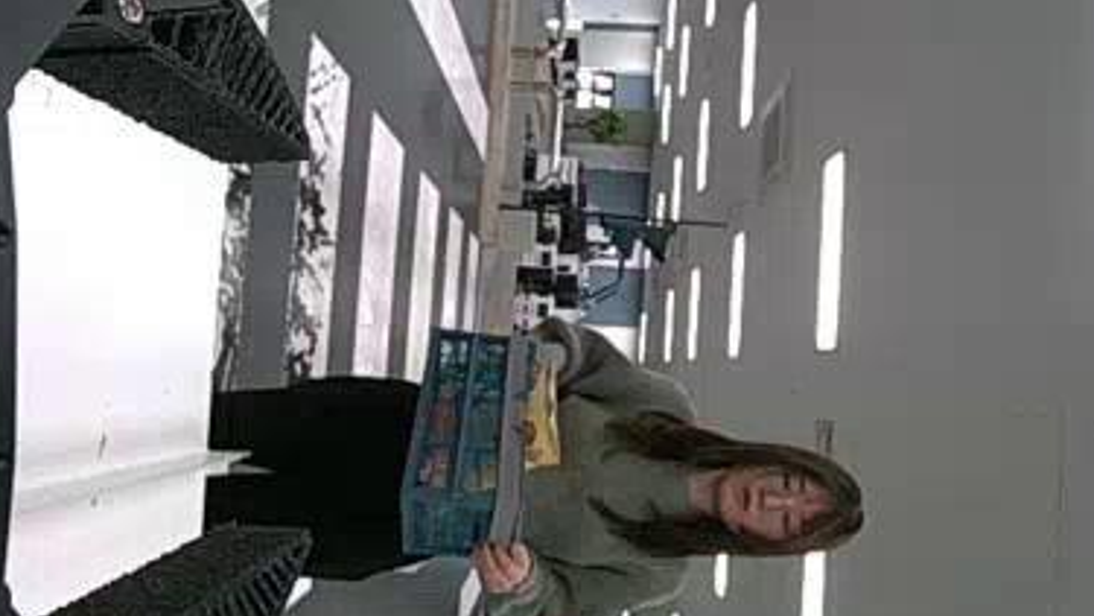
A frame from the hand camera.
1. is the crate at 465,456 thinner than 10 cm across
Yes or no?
No.
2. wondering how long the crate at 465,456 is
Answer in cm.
Maybe 33.1 cm.
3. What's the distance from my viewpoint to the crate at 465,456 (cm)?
I'd estimate 89.3 cm.
